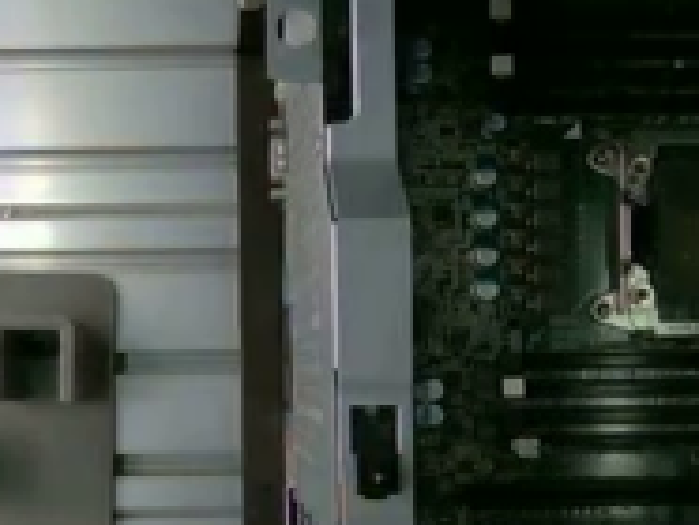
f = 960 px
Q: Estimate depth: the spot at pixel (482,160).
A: Around 36.8 cm.
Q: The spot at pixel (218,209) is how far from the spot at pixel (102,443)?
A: Roughly 10.1 cm in a straight line.
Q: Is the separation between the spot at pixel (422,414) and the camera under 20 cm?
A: Nope
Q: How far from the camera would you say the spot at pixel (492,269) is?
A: Around 36.4 cm.
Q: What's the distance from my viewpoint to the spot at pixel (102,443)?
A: Around 35.3 cm.
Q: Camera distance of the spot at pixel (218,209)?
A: 37.4 cm from the camera.
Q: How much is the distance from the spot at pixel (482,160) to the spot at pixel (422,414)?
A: About 9.6 cm, straight-line.
